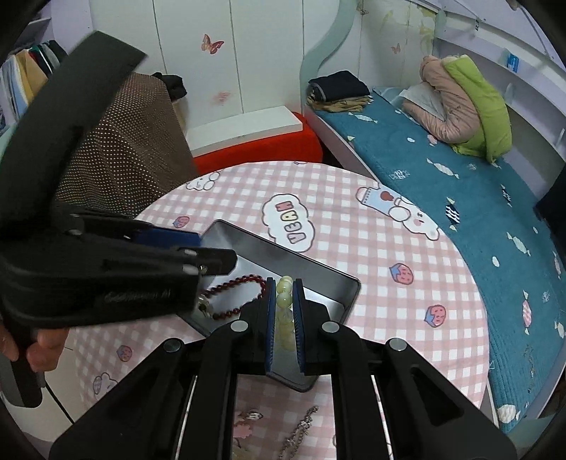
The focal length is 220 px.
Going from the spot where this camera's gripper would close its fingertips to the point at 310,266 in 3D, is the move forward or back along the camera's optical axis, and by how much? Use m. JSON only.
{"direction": "forward", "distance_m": 0.046}

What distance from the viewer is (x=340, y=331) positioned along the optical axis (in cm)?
7.5

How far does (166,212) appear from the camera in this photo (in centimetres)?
30.3

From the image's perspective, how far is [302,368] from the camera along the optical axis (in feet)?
0.221

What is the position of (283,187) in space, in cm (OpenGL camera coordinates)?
(0.2, 6.2, -31.2)

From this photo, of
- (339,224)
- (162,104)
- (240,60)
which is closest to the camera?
(339,224)

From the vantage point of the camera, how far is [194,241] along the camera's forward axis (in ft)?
0.548

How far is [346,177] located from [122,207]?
637 mm

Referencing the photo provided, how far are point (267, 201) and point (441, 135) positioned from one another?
111.3 centimetres

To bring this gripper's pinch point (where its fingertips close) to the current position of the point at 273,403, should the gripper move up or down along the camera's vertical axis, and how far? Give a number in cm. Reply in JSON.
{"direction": "down", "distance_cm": 12.2}

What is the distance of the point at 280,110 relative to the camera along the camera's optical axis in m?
1.157

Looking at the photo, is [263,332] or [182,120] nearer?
[263,332]

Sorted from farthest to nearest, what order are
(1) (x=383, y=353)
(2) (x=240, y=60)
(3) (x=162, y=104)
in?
1. (2) (x=240, y=60)
2. (3) (x=162, y=104)
3. (1) (x=383, y=353)

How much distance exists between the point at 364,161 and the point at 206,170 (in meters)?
0.750

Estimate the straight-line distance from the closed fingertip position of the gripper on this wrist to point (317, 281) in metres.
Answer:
0.071

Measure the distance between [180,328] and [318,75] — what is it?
4.614ft

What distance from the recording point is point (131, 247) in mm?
72

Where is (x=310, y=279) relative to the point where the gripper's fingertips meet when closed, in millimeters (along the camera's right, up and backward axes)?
(25, -8, -67)

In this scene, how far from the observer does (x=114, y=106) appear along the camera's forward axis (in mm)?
409

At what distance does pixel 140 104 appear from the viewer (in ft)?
1.698

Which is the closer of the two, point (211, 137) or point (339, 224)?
point (339, 224)

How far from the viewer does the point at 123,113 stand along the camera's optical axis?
1.437 feet

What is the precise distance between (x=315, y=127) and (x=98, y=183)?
1088 mm

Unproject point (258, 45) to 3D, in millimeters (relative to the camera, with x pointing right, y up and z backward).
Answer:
(-133, 1011, -869)

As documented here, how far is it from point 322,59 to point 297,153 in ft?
2.095

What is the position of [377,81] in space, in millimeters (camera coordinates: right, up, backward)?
(670, 1047, -1169)

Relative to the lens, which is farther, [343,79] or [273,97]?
[273,97]
